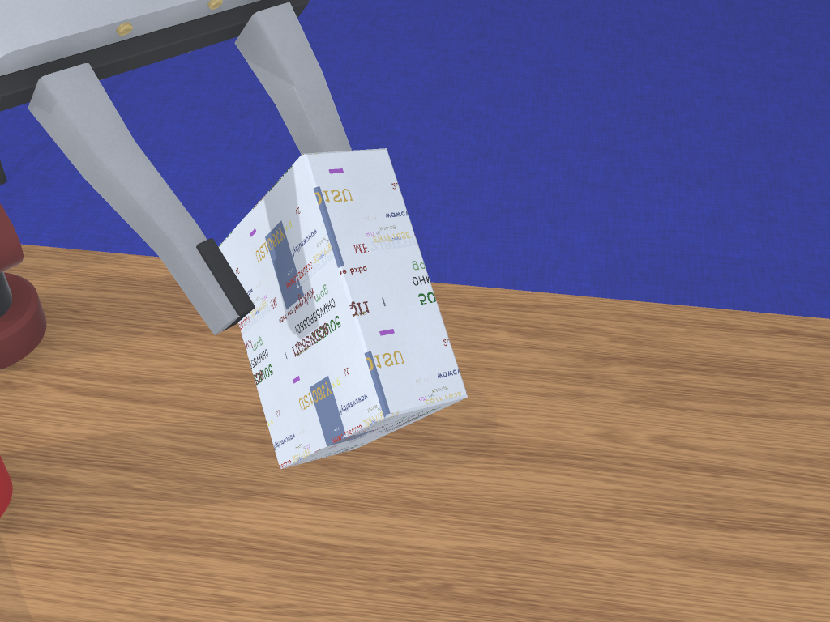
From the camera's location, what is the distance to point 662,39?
2.696 m

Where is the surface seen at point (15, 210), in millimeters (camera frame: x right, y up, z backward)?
(-860, 218, -2106)

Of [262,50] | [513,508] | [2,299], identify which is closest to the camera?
[262,50]

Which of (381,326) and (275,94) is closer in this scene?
(381,326)

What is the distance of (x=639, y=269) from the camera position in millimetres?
1984

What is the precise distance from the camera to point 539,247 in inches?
79.99

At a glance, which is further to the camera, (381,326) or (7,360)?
(7,360)

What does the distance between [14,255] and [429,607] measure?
39.6cm

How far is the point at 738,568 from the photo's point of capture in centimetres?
63.7

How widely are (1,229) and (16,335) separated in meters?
0.088

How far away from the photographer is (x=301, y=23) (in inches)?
107.92

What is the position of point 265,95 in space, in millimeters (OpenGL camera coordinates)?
(-376, 541, -2458)

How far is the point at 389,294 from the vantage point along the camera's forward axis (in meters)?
0.283

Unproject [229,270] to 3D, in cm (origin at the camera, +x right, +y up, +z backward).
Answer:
(-5.5, 1.2, -29.2)

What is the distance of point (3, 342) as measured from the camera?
29.22 inches

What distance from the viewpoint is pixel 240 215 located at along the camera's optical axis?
82.75 inches

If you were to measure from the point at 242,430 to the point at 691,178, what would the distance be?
67.81 inches

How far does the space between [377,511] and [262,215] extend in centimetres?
39.4

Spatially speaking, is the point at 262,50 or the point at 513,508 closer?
the point at 262,50

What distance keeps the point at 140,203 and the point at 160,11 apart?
0.204ft

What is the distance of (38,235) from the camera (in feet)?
6.708

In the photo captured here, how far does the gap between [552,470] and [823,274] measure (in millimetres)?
1487

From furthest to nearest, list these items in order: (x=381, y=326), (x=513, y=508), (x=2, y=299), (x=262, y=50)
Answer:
(x=2, y=299), (x=513, y=508), (x=262, y=50), (x=381, y=326)
